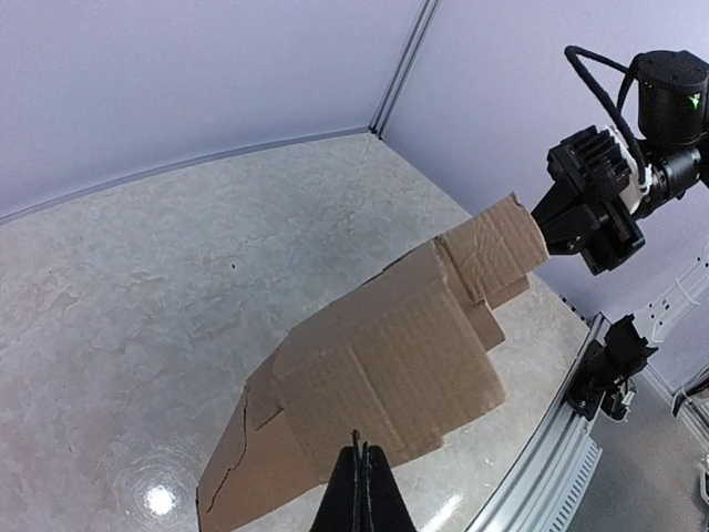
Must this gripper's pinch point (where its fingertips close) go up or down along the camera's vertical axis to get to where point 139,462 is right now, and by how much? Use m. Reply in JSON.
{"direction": "down", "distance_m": 0.147}

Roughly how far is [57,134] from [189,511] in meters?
0.53

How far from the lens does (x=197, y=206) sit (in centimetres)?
58.7

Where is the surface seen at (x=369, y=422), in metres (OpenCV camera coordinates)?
(0.005, 0.060, 0.142)

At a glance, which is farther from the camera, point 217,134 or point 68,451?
point 217,134

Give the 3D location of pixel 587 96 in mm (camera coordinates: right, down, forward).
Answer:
(457, -334, 628)

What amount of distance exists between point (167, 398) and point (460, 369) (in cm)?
35.9

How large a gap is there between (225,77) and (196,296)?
0.39 meters

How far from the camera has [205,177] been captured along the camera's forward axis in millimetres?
637

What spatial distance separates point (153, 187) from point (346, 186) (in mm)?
361

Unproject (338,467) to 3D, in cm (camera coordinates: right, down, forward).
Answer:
(-0.4, 4.5, 8.0)

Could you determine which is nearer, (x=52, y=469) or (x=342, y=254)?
(x=52, y=469)

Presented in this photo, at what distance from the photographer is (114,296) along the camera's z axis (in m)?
0.43

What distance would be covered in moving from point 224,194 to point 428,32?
628 mm

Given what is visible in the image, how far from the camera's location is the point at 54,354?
35.2 centimetres

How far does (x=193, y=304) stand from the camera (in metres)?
0.47

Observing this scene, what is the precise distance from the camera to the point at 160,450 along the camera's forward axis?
0.34m

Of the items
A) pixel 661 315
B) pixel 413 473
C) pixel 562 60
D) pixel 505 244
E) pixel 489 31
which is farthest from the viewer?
pixel 489 31

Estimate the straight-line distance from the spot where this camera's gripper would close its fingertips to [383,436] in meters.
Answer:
0.05

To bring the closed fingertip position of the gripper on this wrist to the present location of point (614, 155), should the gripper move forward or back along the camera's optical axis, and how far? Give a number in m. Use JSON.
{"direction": "forward", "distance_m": 0.085}

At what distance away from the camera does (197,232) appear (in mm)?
550

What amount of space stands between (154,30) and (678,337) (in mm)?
1109

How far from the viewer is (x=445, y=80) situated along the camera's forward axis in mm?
844

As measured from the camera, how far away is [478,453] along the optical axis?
1.475 ft

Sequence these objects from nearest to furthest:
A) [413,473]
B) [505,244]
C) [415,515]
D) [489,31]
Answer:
[505,244]
[415,515]
[413,473]
[489,31]

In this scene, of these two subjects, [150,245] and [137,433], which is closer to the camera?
[137,433]

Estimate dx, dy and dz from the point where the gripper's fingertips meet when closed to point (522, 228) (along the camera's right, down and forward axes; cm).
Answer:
(7.8, -6.9, 8.0)
